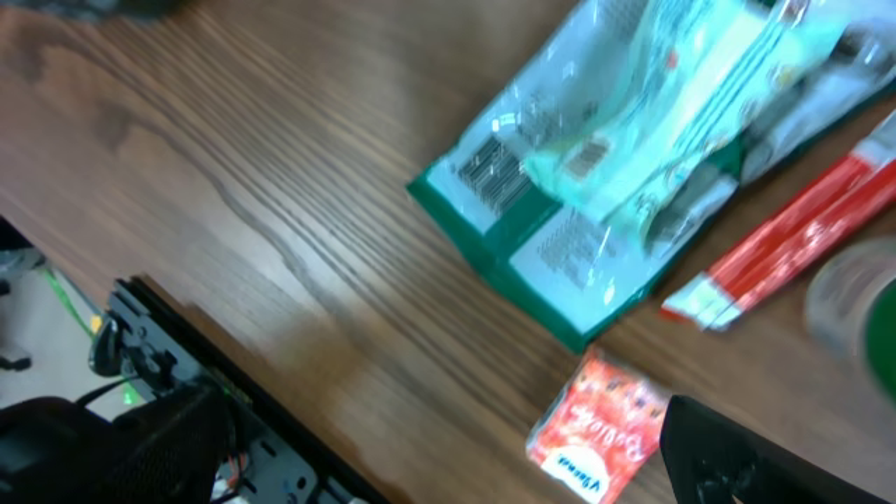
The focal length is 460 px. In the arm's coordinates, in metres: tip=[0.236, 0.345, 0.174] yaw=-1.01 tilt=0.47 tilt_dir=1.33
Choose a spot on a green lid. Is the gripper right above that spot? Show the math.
Green lid: pixel (882, 317)
Going straight down, the gripper lands at: (547, 285)
Error right in the image ≈ 0.123 m
Error up in the image ≈ 0.006 m, after correcting for the viewing angle (in raw pixels, the point is below the landing spot)
Image right, in the arm's axes = (cos(yaw), sin(yaw)) = (cos(-1.01), sin(-1.01)) = (0.532, -0.847)
Image up, in the arm's axes = (-sin(yaw), cos(yaw)) = (0.847, 0.532)
Move = error right × image right + error up × image up = 0.123 × (0.532, -0.847) + 0.006 × (0.847, 0.532) = (0.071, -0.101) m
Goal = tip + move = (0.236, 0.345) + (0.071, -0.101) = (0.307, 0.244) m
Distance to move = √(0.071² + (-0.101)²) = 0.123 m
Lined up (within 0.02 m)? 0.123 ≥ 0.02, so no
